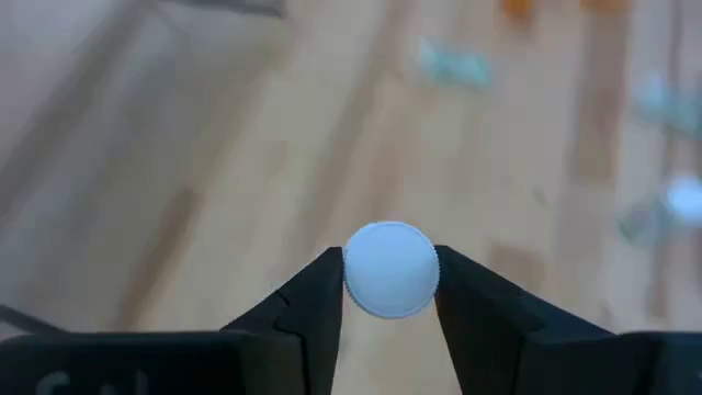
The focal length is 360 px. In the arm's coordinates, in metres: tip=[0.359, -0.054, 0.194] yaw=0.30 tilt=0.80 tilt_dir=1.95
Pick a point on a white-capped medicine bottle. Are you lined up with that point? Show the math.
White-capped medicine bottle: at (391, 269)
Going straight down, the gripper lands at: (387, 262)
Gap right in the image ≈ 0.000 m
Gap up in the image ≈ -0.005 m
Image right, in the arm's axes = (cos(yaw), sin(yaw)) = (cos(0.30), sin(0.30)) = (0.955, 0.296)
Image up, in the arm's axes = (-sin(yaw), cos(yaw)) = (-0.296, 0.955)
Move = gap right × image right + gap up × image up = 0.000 × (0.955, 0.296) + (-0.005) × (-0.296, 0.955) = (0.001, -0.005) m
Goal = tip + move = (0.359, -0.054) + (0.001, -0.005) = (0.360, -0.059) m
Length of the move = √(0.001² + (-0.005)²) = 0.005 m
Lined up (within 0.02 m)? 0.005 < 0.02, so yes
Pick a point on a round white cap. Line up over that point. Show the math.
Round white cap: at (355, 273)
Going straight down, the gripper lands at: (387, 262)
Gap right in the image ≈ -0.008 m
Gap up in the image ≈ -0.007 m
Image right, in the arm's axes = (cos(yaw), sin(yaw)) = (cos(0.30), sin(0.30)) = (0.955, 0.296)
Image up, in the arm's axes = (-sin(yaw), cos(yaw)) = (-0.296, 0.955)
Move = gap right × image right + gap up × image up = -0.008 × (0.955, 0.296) + (-0.007) × (-0.296, 0.955) = (-0.006, -0.009) m
Goal = tip + move = (0.359, -0.054) + (-0.006, -0.009) = (0.353, -0.063) m
Length of the move = √((-0.006)² + (-0.009)²) = 0.011 m
Lined up before the move (within 0.02 m)? 0.011 < 0.02, so yes
